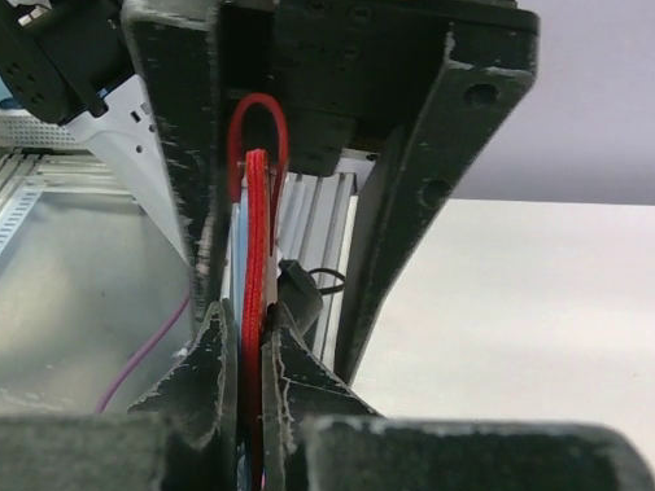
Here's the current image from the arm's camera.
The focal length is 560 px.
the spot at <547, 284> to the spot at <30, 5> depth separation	29.9 cm
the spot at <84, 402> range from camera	56.6 cm
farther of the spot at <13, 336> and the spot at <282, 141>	the spot at <13, 336>
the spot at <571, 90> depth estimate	64.8 cm
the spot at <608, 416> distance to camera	52.9 cm
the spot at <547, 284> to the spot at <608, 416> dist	15.2 cm
